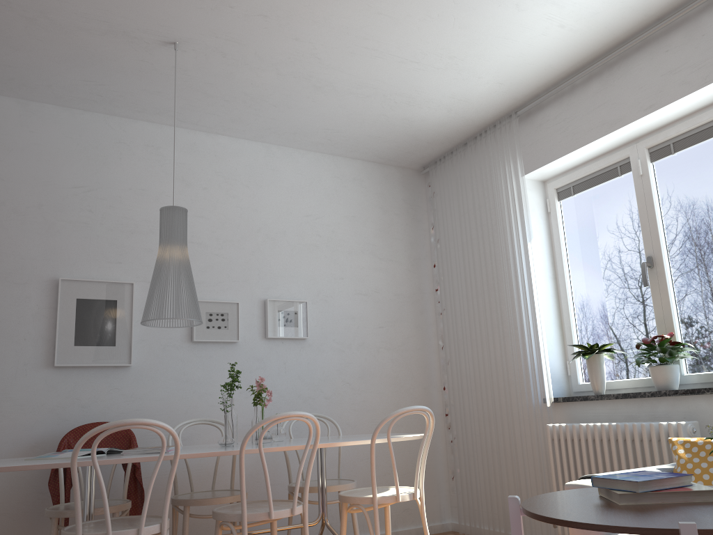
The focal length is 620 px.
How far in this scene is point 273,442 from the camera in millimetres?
3211

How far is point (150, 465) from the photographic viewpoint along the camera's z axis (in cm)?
375

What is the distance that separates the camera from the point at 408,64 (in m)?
3.67

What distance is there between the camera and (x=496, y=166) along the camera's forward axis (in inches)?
173

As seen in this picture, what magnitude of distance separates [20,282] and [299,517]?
229 centimetres

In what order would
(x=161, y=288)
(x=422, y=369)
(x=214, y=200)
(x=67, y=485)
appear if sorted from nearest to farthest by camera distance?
(x=161, y=288)
(x=67, y=485)
(x=214, y=200)
(x=422, y=369)

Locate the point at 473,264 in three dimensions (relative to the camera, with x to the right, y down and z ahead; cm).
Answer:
(86, -10, 454)

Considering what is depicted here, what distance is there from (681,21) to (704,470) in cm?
235

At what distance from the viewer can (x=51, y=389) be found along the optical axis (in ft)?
11.7

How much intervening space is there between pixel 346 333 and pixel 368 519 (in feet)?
6.24

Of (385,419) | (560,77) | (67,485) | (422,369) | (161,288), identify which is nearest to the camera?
(385,419)

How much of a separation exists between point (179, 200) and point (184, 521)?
209 cm

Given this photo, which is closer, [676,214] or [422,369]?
[676,214]

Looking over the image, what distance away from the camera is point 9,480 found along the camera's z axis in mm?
3382

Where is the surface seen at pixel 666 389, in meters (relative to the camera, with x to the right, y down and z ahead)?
(1.66, 0.60, 3.30)

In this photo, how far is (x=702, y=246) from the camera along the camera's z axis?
11.1ft

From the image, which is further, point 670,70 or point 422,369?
point 422,369

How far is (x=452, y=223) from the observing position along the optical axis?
4783 millimetres

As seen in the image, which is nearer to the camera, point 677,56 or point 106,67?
point 677,56

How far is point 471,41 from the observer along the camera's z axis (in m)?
3.47

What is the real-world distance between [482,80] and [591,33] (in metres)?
0.69

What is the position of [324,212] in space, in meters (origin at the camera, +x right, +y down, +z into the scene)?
(-0.24, -0.50, 4.74)

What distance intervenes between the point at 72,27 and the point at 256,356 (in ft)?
7.36
